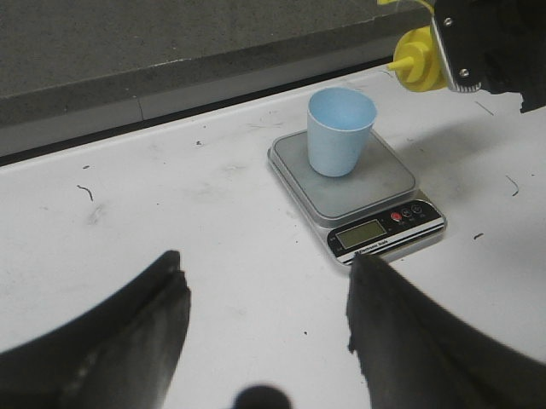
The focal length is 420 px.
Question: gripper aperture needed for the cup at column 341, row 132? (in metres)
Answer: Roughly 0.066 m.

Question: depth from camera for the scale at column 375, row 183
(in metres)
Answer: Roughly 0.489 m.

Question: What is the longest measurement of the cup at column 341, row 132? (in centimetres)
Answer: Roughly 10.1 cm.

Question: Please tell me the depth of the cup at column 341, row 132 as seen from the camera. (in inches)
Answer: Roughly 16.8 in.

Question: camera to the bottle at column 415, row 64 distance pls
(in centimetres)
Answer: Roughly 40.1 cm.

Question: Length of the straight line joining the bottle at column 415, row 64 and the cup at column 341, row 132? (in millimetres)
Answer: Roughly 93 mm.

